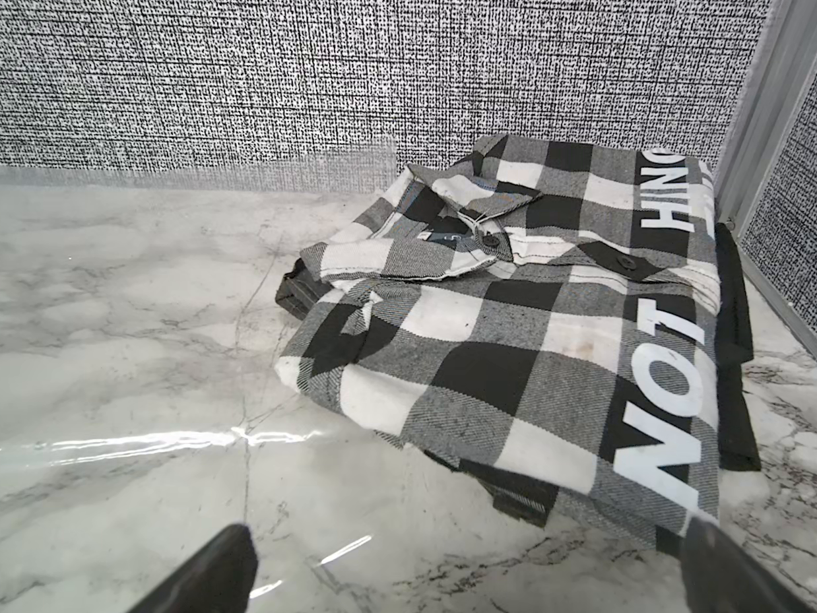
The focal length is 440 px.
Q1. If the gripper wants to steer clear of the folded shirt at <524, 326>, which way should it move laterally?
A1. left

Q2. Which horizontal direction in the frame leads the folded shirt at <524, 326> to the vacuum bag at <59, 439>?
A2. left

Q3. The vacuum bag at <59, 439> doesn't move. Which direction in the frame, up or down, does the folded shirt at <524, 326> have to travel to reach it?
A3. down

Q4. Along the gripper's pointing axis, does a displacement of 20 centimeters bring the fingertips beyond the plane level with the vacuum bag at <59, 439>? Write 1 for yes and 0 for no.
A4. 1

